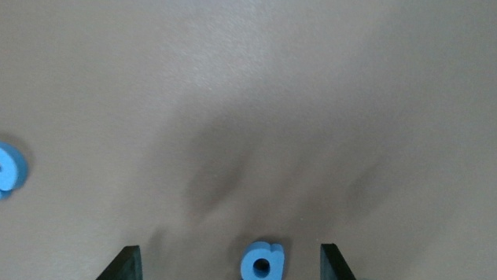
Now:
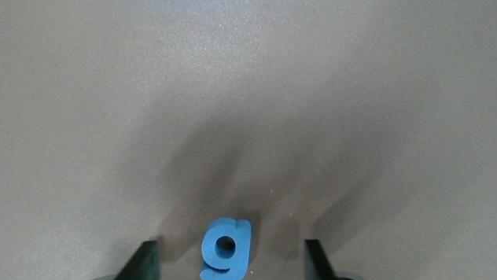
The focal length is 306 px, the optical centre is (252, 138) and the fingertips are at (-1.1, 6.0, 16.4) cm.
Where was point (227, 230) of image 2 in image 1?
[263, 254]
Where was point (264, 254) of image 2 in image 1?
[294, 274]
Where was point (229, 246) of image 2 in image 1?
[264, 267]
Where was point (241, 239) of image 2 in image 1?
[275, 261]
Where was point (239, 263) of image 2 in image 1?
out of view
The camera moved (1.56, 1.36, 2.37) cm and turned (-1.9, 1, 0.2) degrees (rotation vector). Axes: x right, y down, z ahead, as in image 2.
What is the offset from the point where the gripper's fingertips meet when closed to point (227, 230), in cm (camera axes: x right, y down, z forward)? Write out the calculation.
In image 1: (263, 254)
Lens distortion: small
Without the rotation = (263, 254) rotated by (1.9, -1, -0.2) degrees = (258, 242)
Parallax in x = 258 - 227 = 31 px
Pixels from centre = 258 - 252 = 6 px
Depth = (focal length * move right - pixels from centre * move ahead) / parallax = (306 * 1.56 - 6 * 2.37) / 31 = (477.36 - 14.22) / 31 = 463.14 / 31 = 14.9 cm
Right of the camera = (x - centre x) * depth / focal length = (227 - 252) * 14.9 / 306 = -1.2 cm
Down from the camera = (y - centre y) * depth / focal length = (230 - 138) * 14.9 / 306 = 4.5 cm
From the fingertips = (right, down, depth) - fingertips = (-1.2, 4.5, 14.9) - (-1.1, 6.0, 16.4) = (-0.1, -1.5, -1.5) cm
Between the fingers? maybe
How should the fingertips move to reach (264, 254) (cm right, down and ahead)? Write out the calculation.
In image 1: (294, 274)
Lens distortion: small
Without the rotation = (294, 274) rotated by (1.9, -1, -0.2) degrees = (288, 262)
Parallax in x = 288 - 264 = 24 px
Pixels from centre = 288 - 252 = 36 px
Depth = (focal length * move right - pixels from centre * move ahead) / parallax = (306 * 1.56 - 36 * 2.37) / 24 = (477.36 - 85.32) / 24 = 392.04 / 24 = 16.3 cm
Right of the camera = (x - centre x) * depth / focal length = (264 - 252) * 16.3 / 306 = 0.6 cm
Down from the camera = (y - centre y) * depth / focal length = (254 - 138) * 16.3 / 306 = 6.2 cm
From the fingertips = (right, down, depth) - fingertips = (0.6, 6.2, 16.3) - (-1.1, 6.0, 16.4) = (1.7, 0.2, -0.1) cm
Between the fingers? yes
